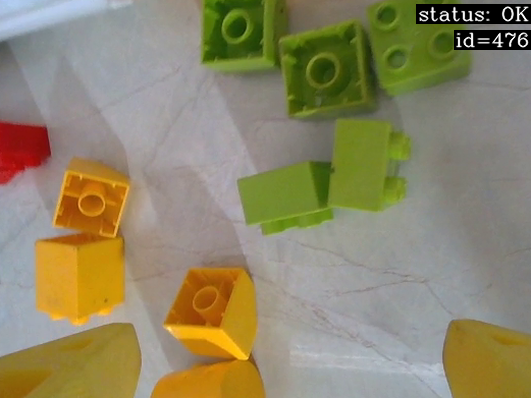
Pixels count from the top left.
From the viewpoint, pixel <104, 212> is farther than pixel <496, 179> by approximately 7.3 cm.
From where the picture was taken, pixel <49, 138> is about 25.4 cm away.
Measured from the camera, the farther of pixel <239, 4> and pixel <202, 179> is pixel <202, 179>.
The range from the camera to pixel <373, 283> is 17.0 cm.
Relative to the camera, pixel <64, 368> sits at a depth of 7.1 cm.
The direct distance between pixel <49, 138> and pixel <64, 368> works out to 22.0 cm.
